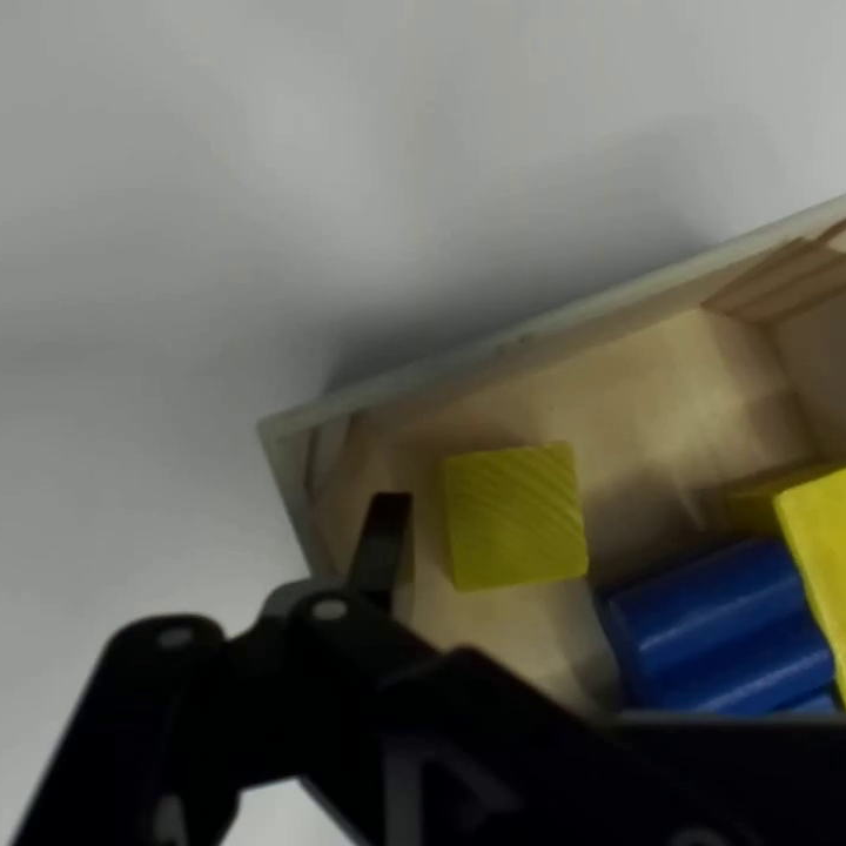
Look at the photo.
[INFO] estimated width of the small yellow block near column 516, row 538 (centimetres): 3.0
[INFO] true distance the small yellow block near column 516, row 538 to the larger yellow block near column 814, row 507 (centimetres): 6.9
